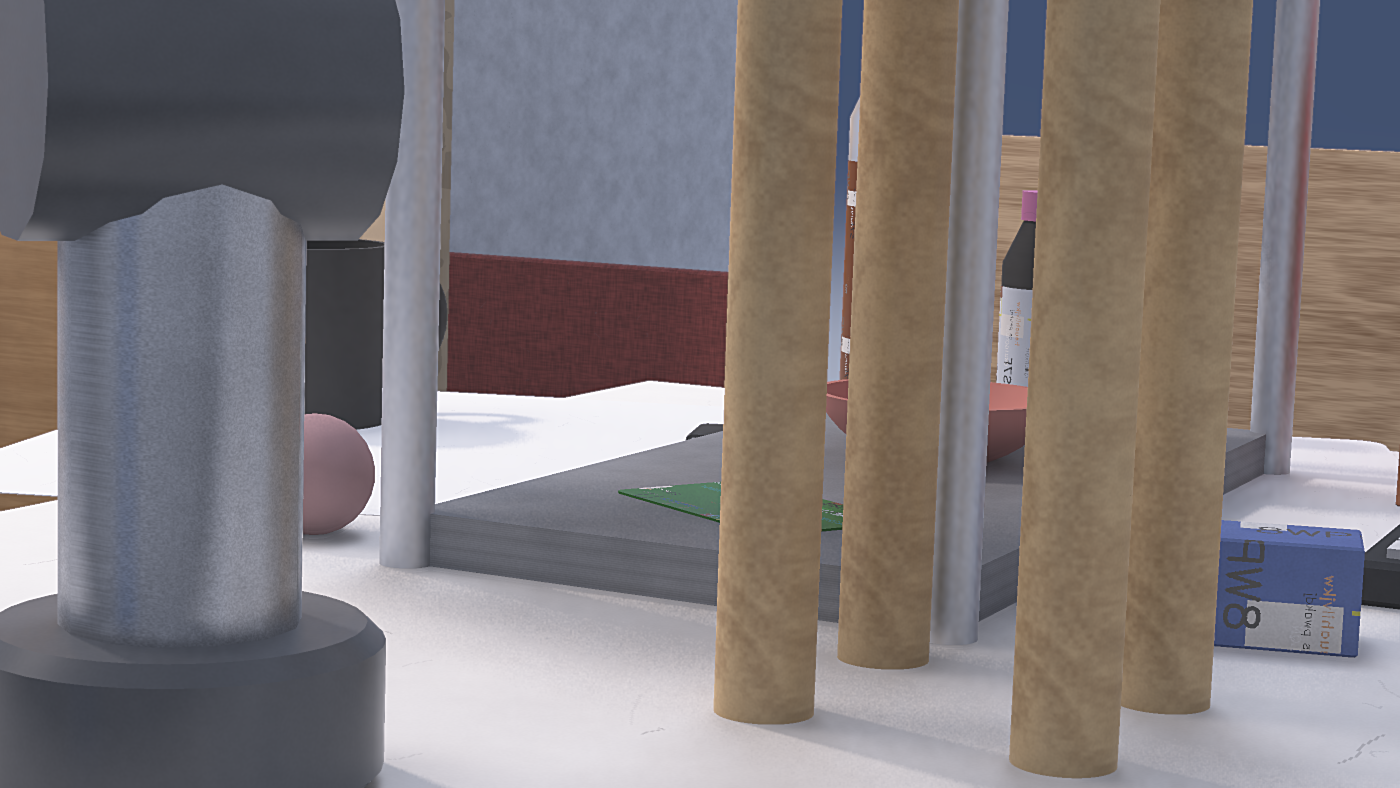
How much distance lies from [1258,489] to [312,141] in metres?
0.567

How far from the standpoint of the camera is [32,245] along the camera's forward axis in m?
2.856

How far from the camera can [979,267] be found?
2.190ft

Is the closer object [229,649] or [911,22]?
[229,649]

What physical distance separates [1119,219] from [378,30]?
16.6cm

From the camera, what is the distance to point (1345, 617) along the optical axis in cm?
68.1

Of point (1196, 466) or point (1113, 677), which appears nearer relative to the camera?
point (1113, 677)

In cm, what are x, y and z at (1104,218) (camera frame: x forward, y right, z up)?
(53.8, 8.8, 3.8)

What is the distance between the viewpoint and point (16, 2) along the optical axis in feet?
1.595

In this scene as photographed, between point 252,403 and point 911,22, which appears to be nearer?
point 252,403

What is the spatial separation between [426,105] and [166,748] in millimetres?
303

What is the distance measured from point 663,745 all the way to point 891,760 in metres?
0.053

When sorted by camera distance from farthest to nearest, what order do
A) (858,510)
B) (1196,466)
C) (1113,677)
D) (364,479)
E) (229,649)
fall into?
(364,479), (858,510), (1196,466), (1113,677), (229,649)

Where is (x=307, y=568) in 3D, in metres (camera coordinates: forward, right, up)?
(0.756, -0.121, -0.054)

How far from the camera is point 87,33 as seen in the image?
469 mm

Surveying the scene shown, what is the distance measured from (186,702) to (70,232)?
96mm

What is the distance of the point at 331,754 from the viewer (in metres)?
0.504

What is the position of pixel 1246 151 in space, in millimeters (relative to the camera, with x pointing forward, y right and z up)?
(1450, 322, 143)

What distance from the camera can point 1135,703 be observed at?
0.616m

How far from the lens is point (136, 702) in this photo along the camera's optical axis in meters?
0.483

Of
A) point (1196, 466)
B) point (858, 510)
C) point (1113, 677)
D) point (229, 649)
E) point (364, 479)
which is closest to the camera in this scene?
point (229, 649)

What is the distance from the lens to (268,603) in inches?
20.07

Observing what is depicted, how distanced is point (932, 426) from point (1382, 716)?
13.5 centimetres
